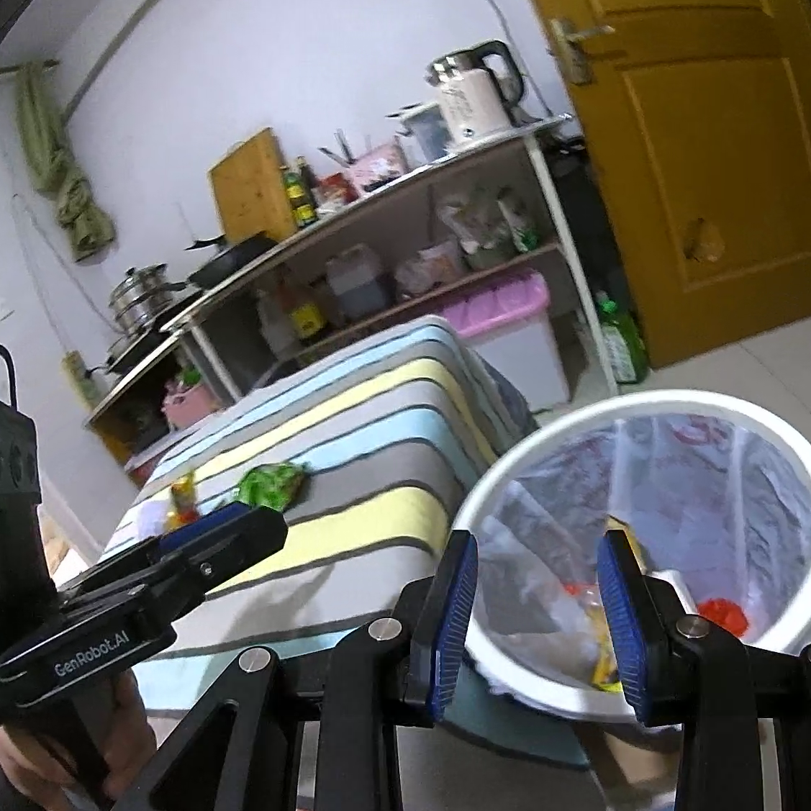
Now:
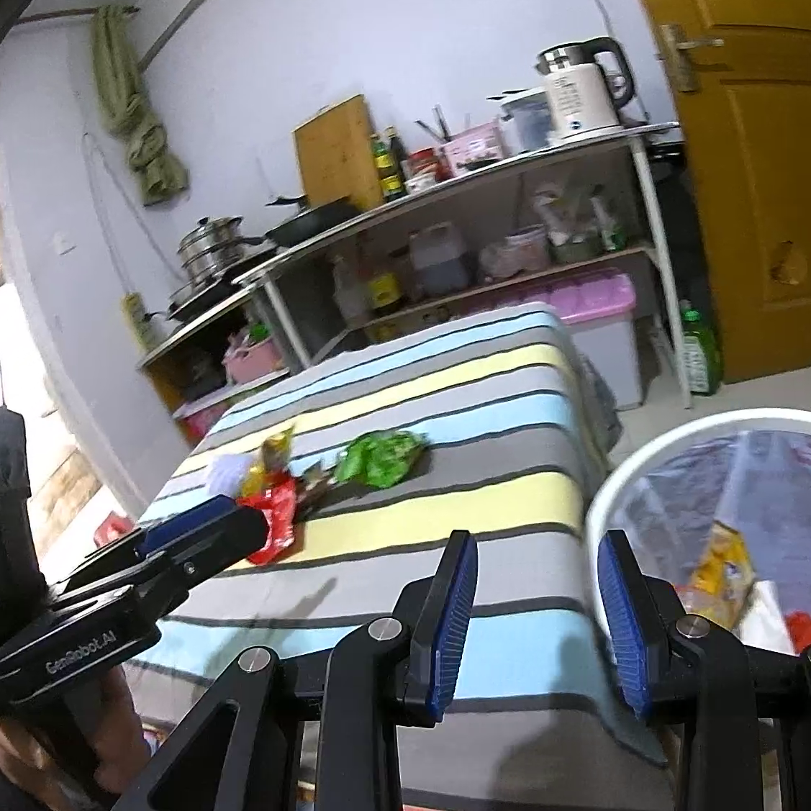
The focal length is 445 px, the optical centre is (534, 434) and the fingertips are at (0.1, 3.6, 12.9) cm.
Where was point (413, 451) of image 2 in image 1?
[292, 481]
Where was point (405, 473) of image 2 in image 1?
[288, 502]
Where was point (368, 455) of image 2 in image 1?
[255, 488]
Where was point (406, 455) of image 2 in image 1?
[285, 485]
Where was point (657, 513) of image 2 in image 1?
[539, 515]
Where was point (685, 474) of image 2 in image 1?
[563, 471]
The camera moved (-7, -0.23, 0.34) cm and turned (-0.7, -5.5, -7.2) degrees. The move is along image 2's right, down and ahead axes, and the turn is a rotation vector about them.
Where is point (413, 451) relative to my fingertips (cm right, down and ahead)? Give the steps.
Same point in image 1: (292, 481)
Lens distortion: too large to triangulate
Depth ≈ 32.1 cm
Right of the camera ≈ -9.0 cm
Down from the camera ≈ 1.3 cm
From the fingertips = (right, down, depth) - fingertips = (-9.0, 1.3, 32.1) - (0.1, 3.6, 12.9) = (-9.1, -2.3, 19.2) cm
Would closing now pinch that exact spot? no
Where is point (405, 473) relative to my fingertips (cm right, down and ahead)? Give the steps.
Same point in image 1: (288, 502)
Lens distortion: too large to triangulate
Depth ≈ 31.6 cm
Right of the camera ≈ -9.5 cm
Down from the camera ≈ 2.9 cm
From the fingertips = (right, down, depth) - fingertips = (-9.5, 2.9, 31.6) - (0.1, 3.6, 12.9) = (-9.6, -0.7, 18.7) cm
Would closing now pinch that exact spot? no
